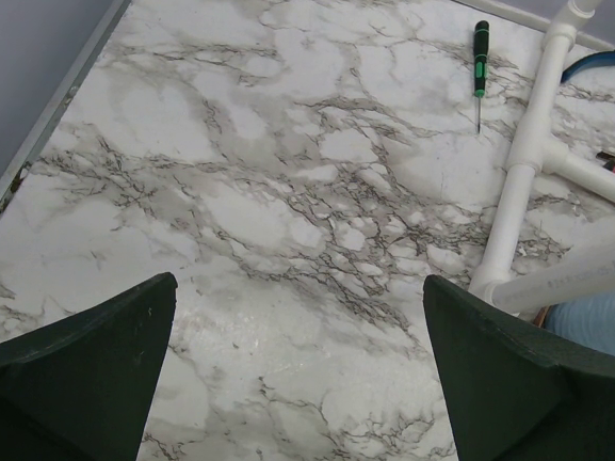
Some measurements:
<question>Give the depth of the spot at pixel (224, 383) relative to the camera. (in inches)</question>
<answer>Roughly 13.1 in</answer>
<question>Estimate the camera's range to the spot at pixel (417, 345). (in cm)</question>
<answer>Roughly 36.2 cm</answer>
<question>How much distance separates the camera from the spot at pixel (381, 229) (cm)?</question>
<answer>Roughly 39.6 cm</answer>
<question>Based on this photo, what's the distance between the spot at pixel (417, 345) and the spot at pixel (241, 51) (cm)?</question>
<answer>Roughly 34.5 cm</answer>
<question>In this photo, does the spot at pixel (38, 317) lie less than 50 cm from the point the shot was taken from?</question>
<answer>Yes</answer>
